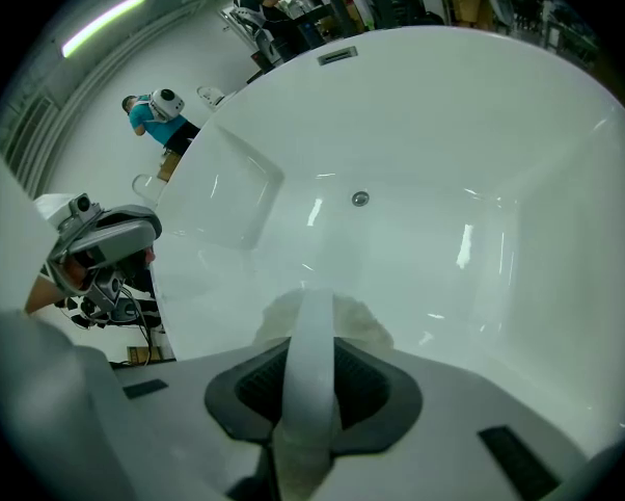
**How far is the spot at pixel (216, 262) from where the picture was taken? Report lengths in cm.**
Roughly 68.5cm from the viewpoint.

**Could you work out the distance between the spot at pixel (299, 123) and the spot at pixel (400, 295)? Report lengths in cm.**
I get 67.1cm.

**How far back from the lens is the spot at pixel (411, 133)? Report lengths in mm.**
Approximately 344mm.

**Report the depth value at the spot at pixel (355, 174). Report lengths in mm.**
Close to 575mm.

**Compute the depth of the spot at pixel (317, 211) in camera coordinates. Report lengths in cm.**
62.5cm, roughly.

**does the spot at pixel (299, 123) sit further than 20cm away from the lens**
Yes.

